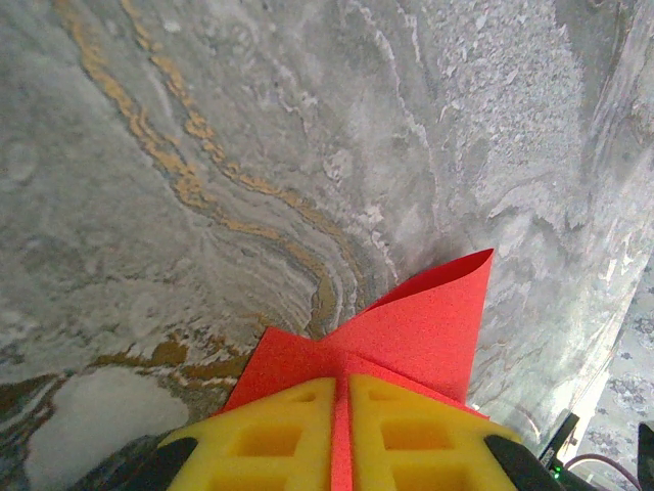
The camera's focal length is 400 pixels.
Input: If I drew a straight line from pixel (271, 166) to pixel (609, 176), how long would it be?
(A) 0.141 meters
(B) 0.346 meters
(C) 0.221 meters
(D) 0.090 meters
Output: C
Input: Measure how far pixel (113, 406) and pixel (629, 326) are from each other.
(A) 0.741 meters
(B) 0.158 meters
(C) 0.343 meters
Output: A
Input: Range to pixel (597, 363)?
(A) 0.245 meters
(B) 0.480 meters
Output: B
